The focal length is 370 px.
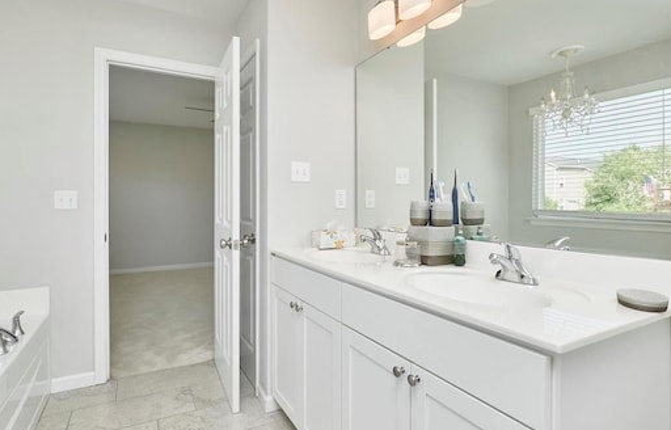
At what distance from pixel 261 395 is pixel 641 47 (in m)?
2.19

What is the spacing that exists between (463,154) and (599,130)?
542 mm

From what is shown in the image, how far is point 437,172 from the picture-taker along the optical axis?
1.74 metres

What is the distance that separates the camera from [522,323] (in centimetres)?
75

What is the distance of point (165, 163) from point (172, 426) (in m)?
5.07

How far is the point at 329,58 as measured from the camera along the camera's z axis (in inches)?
84.8

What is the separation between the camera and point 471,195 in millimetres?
1562

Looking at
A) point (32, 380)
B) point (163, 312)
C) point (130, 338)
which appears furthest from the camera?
point (163, 312)

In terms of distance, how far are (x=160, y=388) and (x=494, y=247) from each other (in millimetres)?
2041

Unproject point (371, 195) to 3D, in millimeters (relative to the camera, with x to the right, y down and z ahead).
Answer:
(209, -111, 2126)

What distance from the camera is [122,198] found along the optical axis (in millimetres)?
5728

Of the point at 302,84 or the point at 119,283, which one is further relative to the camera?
the point at 119,283

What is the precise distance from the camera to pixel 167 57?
7.95 ft

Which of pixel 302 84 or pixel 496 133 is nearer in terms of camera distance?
pixel 496 133

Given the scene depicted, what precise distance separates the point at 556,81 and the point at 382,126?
0.96 meters

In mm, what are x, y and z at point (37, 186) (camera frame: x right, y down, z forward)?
(-1734, -164, 2110)

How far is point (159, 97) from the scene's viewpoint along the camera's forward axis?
4356mm

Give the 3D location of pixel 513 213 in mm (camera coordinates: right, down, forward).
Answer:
(680, -8, 1405)

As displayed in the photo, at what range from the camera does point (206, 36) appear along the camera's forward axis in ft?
8.36

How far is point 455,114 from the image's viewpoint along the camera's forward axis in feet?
5.47

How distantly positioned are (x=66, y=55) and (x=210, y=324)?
2.32 metres

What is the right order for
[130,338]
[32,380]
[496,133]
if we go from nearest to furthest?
[496,133] < [32,380] < [130,338]

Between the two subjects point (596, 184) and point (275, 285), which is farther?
point (275, 285)
